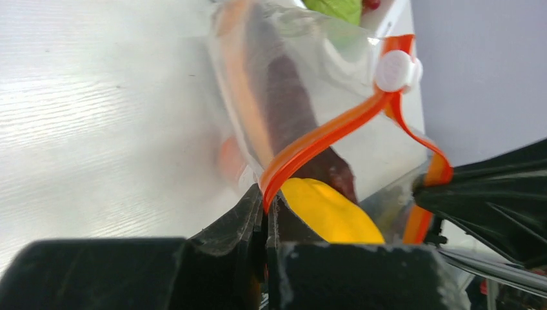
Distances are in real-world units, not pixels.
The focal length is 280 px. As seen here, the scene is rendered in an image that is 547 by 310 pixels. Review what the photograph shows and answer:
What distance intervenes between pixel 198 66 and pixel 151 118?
0.310 ft

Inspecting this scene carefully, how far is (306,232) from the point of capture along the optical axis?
8.5 cm

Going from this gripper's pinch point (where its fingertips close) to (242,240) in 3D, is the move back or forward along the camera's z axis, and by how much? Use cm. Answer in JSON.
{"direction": "back", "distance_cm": 7.3}

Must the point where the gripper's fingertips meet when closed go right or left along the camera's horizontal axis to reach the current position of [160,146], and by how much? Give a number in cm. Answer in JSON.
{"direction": "left", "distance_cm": 14.3}

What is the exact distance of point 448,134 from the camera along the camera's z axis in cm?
75.4

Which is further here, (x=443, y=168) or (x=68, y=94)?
(x=68, y=94)

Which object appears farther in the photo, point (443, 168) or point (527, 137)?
point (527, 137)

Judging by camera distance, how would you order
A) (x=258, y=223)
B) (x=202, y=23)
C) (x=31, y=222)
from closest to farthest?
(x=258, y=223), (x=31, y=222), (x=202, y=23)

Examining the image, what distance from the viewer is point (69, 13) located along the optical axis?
29.2 cm

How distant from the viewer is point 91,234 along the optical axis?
31.3 cm

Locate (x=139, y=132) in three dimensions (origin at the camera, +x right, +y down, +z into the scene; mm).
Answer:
(-168, -31, 337)

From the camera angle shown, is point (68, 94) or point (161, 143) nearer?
point (68, 94)

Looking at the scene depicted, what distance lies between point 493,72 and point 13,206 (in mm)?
882

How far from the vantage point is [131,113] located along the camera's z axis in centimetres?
33.2

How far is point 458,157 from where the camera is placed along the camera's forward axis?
0.754 meters

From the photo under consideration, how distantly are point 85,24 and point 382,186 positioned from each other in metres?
0.603

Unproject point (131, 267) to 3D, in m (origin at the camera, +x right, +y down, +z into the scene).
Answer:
(-0.017, 0.013, 0.032)

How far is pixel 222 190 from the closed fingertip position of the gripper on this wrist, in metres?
0.269

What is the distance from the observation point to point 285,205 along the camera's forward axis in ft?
0.367

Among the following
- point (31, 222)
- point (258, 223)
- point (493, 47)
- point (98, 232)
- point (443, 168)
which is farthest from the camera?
point (493, 47)

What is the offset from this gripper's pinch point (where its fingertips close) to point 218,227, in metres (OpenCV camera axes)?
(-0.014, 0.006, -0.060)

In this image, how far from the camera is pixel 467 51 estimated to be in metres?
0.663

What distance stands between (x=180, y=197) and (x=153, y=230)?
0.052 metres

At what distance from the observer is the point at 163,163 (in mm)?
356

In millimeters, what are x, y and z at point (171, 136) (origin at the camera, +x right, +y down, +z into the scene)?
(-137, -28, 360)

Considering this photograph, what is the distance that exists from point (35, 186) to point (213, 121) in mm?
208

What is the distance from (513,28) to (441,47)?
138mm
